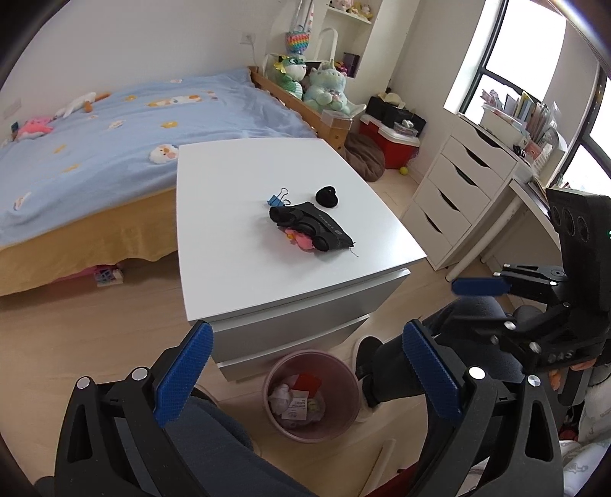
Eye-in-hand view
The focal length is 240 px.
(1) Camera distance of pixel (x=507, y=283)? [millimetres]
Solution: 159 millimetres.
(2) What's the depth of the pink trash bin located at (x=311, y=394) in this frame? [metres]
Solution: Looks like 0.572 metres.
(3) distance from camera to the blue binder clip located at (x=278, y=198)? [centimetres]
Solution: Somewhere near 34.6 centimetres.
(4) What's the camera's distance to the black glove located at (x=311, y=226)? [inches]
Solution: The depth is 10.7 inches.
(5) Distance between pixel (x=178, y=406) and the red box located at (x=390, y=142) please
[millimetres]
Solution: ~1711 millimetres
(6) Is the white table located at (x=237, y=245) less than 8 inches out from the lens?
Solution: No
